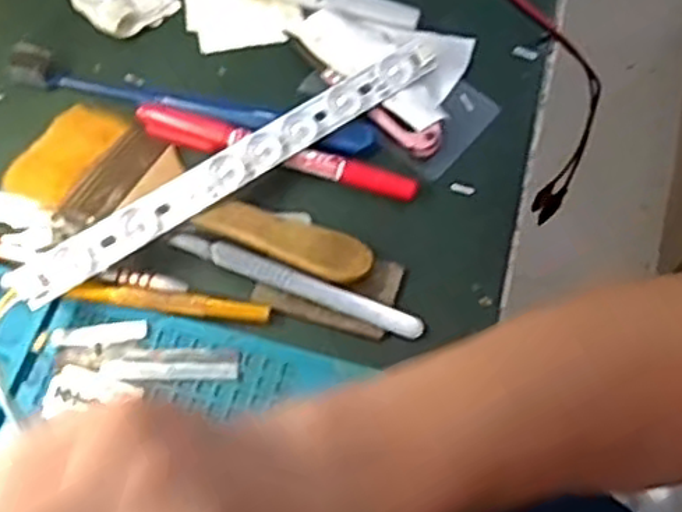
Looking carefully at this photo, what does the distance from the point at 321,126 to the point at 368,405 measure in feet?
0.557

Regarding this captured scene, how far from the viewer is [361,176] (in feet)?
1.223

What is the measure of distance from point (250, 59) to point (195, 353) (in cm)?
16.0

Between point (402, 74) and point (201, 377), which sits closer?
point (201, 377)

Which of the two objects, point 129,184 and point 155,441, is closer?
point 155,441

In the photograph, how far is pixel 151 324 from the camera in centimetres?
34.9

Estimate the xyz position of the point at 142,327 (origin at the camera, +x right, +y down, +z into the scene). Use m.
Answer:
(-0.086, 0.031, 0.348)

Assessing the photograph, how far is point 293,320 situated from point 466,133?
0.410 ft

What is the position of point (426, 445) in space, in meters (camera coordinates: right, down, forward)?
(0.027, 0.059, 0.253)

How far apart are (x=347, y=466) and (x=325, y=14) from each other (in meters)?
0.254

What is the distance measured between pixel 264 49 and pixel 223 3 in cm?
3.7

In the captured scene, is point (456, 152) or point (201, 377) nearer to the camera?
point (201, 377)

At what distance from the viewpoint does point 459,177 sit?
379 mm

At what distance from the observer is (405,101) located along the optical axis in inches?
15.27

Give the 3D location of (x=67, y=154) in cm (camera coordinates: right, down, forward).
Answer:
(-12.5, -4.7, 36.6)

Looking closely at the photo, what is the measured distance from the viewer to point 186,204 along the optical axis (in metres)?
0.355

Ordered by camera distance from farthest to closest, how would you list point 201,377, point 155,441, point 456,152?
point 456,152
point 201,377
point 155,441

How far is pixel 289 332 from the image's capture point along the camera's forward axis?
347mm

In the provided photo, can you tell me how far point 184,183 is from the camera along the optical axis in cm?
35.6

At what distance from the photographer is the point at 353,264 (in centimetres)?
34.9

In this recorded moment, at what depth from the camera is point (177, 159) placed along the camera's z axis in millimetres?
378

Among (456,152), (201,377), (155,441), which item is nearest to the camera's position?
(155,441)

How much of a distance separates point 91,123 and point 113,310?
9.4 centimetres
